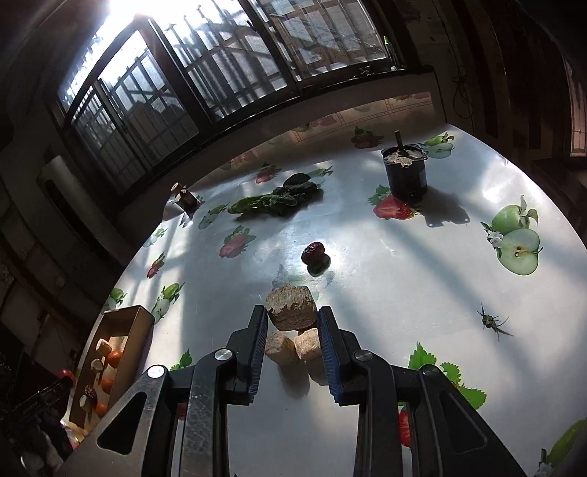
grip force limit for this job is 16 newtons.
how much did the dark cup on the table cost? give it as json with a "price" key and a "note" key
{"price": null, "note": "can't tell the price from a photo"}
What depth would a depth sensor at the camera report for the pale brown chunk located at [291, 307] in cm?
11.3 cm
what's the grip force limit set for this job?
the grip force limit is 16 newtons.
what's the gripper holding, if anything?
it looks like it's holding a rough, pale brown chunk between its fingertips.
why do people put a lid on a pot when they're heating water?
the lid traps heat and steam, so the water boils faster.
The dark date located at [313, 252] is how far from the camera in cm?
26.2 cm
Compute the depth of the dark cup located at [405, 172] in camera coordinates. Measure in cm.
24.7 cm
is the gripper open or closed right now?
partly closed, around something
